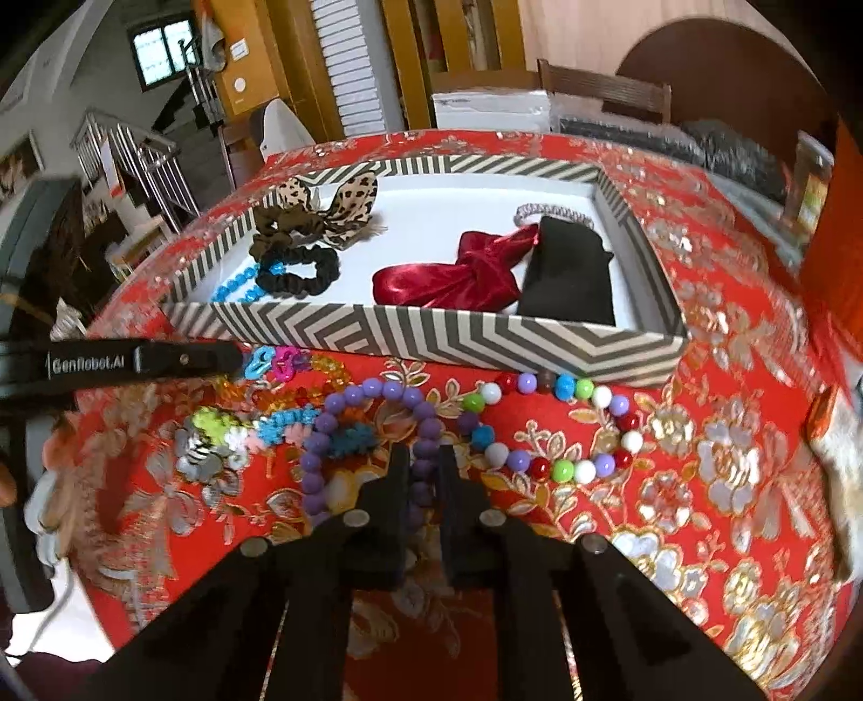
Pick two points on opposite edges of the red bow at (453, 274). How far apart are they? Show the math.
Actual size ~ 7.5 cm
Edges: (372, 283), (511, 268)
Size in pixels = sqrt((511 - 372)**2 + (283 - 268)**2) = 140 px
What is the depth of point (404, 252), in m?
0.23
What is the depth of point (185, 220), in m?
1.81
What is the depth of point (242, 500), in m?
0.13
